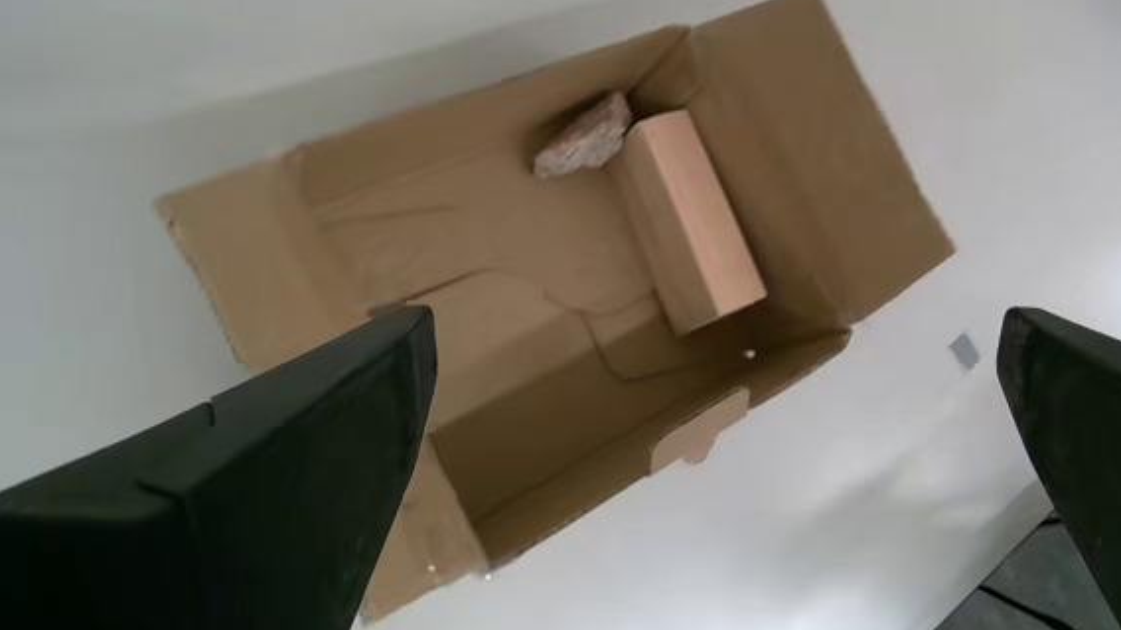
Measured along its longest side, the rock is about 0.066 meters.
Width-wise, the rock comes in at 0.031 meters.
